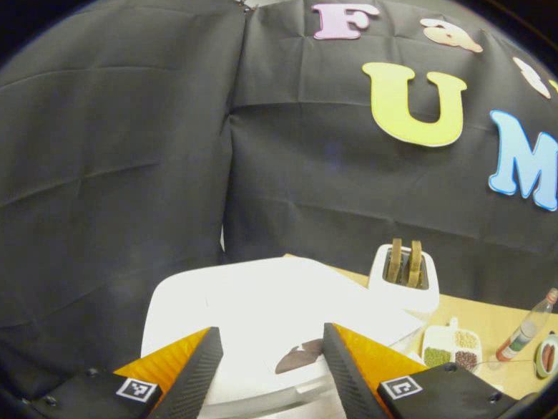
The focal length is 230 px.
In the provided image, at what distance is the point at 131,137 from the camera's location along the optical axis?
576 millimetres

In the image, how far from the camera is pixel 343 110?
662 mm

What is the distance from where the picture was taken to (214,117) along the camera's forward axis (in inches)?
32.48

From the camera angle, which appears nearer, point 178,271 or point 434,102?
point 434,102

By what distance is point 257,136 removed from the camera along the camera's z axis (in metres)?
0.804

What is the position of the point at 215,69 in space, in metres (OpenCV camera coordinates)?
(-0.249, -0.672, 0.757)

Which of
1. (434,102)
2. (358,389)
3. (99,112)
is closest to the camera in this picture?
(358,389)

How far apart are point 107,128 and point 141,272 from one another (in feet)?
1.855

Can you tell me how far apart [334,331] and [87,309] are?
0.821 meters

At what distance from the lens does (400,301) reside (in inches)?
10.43

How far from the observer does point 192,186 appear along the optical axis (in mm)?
812

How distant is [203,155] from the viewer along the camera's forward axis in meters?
0.828

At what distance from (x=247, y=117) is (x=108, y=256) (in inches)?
29.45

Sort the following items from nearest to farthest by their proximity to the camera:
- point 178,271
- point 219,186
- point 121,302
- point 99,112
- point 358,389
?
point 358,389
point 99,112
point 121,302
point 178,271
point 219,186

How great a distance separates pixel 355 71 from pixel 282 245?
76.9cm

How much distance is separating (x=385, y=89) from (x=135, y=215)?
92.8cm

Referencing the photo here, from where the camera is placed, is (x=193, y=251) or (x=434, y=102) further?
(x=193, y=251)

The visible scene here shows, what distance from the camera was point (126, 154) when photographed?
577 millimetres

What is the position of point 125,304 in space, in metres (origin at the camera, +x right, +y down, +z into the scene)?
(-0.557, 0.377, 0.622)

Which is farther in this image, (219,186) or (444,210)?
(219,186)

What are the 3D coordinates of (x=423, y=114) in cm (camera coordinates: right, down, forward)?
(45.3, -35.2, 55.4)

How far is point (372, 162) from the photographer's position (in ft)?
2.165

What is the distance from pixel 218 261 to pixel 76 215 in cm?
65.6
